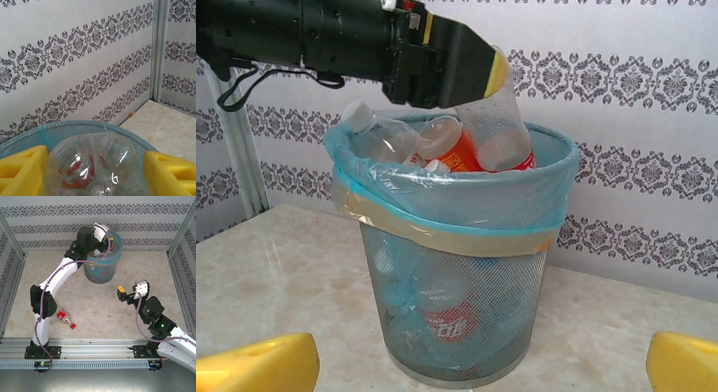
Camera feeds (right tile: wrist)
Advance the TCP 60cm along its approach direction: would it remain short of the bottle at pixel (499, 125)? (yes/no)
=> No
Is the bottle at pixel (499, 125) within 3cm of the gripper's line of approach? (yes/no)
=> Yes
